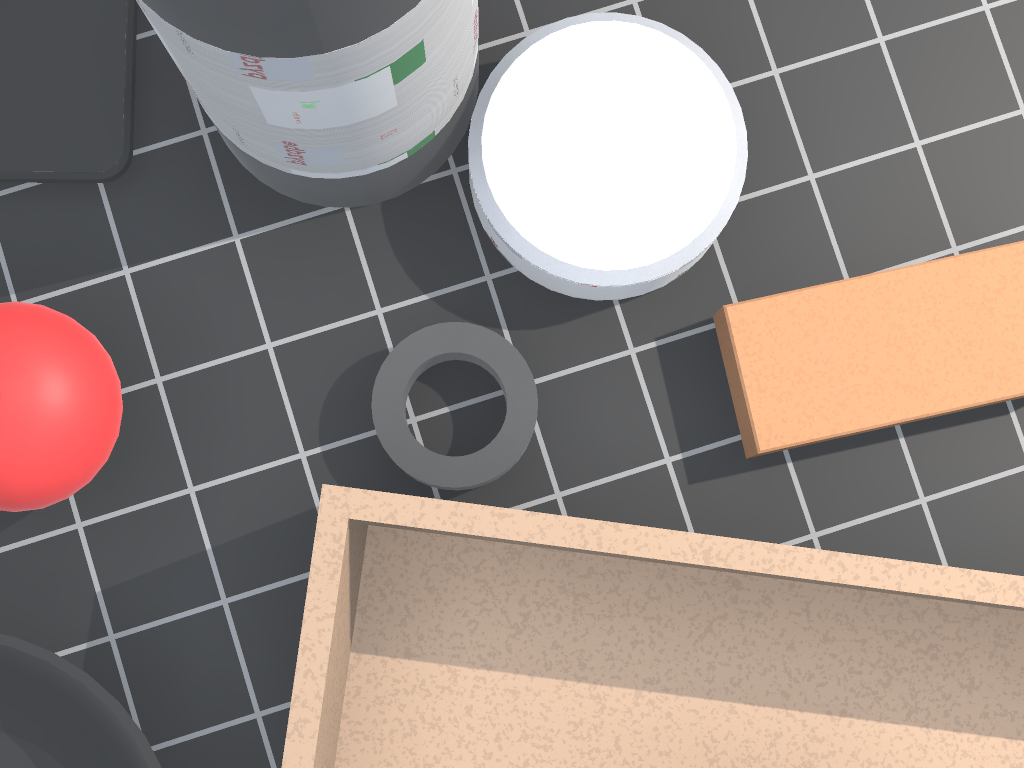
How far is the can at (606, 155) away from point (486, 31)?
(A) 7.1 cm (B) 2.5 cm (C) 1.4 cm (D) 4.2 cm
(A) 7.1 cm
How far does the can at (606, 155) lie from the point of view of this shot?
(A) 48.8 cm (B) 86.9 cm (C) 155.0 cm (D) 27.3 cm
(A) 48.8 cm
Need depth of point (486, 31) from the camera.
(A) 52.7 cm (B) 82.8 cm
(A) 52.7 cm
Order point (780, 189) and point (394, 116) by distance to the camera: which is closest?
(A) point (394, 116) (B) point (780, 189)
(A) point (394, 116)
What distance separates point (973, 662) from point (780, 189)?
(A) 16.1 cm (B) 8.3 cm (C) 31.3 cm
(A) 16.1 cm
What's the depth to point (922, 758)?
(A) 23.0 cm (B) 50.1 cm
(B) 50.1 cm
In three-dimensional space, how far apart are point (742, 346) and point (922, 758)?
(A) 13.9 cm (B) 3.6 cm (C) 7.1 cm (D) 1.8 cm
(A) 13.9 cm
